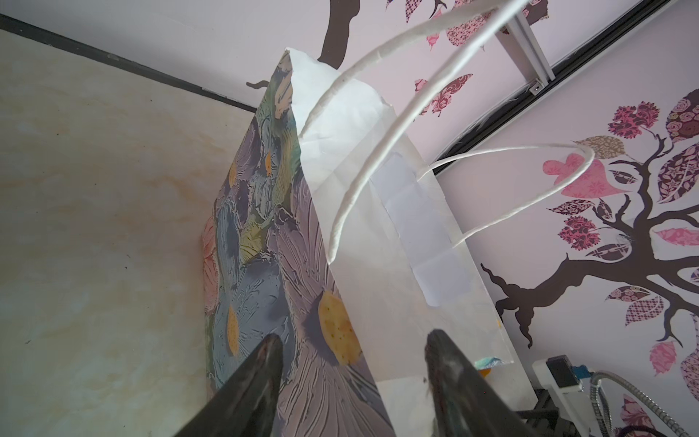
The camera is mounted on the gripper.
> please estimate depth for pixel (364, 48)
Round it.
53 centimetres
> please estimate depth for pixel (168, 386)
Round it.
25 centimetres
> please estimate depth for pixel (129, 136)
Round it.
33 centimetres
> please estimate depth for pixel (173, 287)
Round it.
29 centimetres
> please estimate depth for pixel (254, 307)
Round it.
17 centimetres
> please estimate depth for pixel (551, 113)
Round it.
74 centimetres
